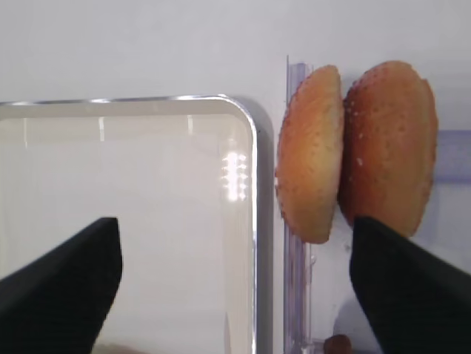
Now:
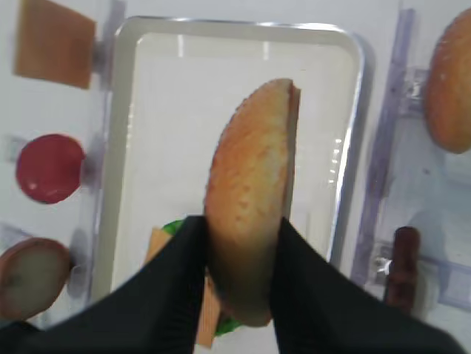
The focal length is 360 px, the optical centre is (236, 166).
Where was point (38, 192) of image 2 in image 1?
out of view
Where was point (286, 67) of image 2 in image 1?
[172, 143]
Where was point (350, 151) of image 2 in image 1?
[261, 234]
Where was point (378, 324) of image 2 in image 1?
on the gripper
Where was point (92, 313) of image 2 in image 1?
on the gripper
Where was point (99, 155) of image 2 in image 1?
out of view
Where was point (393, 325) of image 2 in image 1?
on the gripper
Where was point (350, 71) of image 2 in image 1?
[246, 142]
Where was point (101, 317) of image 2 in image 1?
on the gripper
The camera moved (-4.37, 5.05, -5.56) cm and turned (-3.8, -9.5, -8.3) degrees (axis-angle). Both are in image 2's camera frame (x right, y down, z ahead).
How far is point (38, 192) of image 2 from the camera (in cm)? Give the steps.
Same point in image 1: out of view, so can't triangulate
Depth: about 38.7 cm
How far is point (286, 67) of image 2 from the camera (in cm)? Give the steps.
Same point in image 1: (172, 143)
Lens distortion: small
Corrected for the turn = (172, 143) rotated by (3.8, 9.5, 8.3) degrees = (238, 115)
Parallax in x = 238 - 286 = -48 px
Pixels from centre = 238 - 236 = 2 px
Depth = (focal length * move right - pixels from centre * move ahead) / parallax = (360 * (-4.37) - 2 * (-5.56)) / (-48) = (-1573.2 - (-11.12)) / (-48) = -1562.08 / (-48) = 32.5 cm
